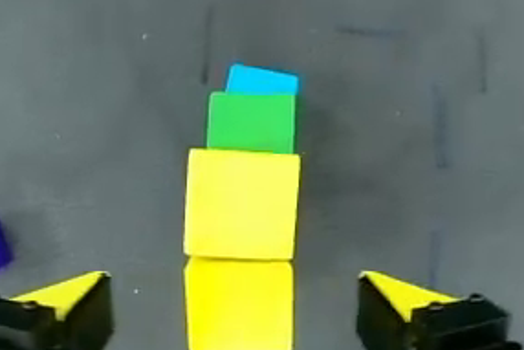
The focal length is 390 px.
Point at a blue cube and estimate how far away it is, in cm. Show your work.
Location: (264, 81)
Opposite edges: (227, 76), (299, 89)
Span in the image = sqrt((299 - 227)^2 + (89 - 76)^2) = 73 px
True span: about 3.1 cm
Depth = focal length * true span / span in the image = 390 * 3.1 / 73 = 16.6 cm
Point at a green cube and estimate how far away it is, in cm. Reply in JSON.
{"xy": [253, 123], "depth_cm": 13.4}
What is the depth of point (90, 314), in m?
0.091
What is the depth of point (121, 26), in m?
0.194
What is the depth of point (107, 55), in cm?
19.3
